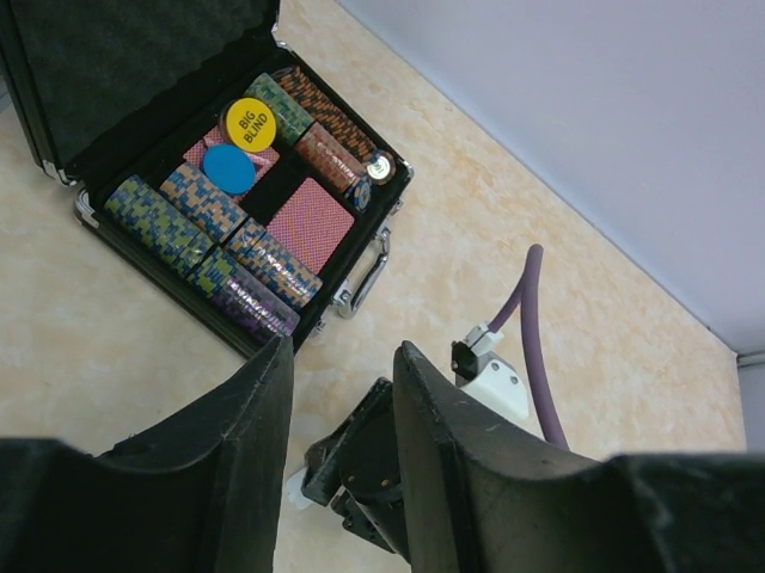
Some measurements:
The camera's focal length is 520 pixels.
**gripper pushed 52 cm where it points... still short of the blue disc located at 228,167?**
No

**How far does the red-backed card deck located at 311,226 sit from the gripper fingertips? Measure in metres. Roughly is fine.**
0.36 m

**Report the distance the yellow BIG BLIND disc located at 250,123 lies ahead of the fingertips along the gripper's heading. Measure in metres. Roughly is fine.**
0.35 m

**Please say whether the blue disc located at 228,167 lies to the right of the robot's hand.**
No

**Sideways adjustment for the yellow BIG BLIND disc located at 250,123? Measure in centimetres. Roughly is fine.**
8 cm left

